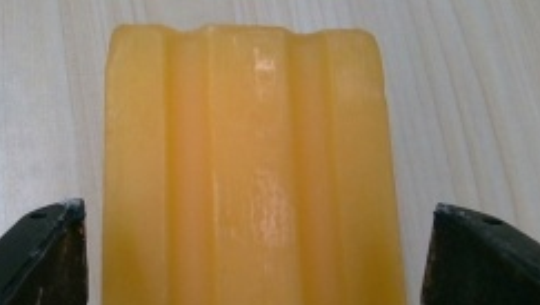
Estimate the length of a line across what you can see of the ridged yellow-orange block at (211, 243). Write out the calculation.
True size ≈ 6.9 cm
Edge pixels: (105, 243), (398, 243)
Size in the image = 398 − 105 = 293 px
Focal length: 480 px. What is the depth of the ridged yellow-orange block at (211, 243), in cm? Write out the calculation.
Depth = focal length × true size / size in the image = 480 × 6.9 / 293 = 11.3 cm
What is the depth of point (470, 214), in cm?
8.9
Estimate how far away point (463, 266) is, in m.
0.086
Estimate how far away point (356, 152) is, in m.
0.118
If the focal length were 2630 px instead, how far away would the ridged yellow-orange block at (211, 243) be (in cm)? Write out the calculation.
Depth = focal length × true size / size in the image = 2630 × 6.9 / 293 = 61.9 cm
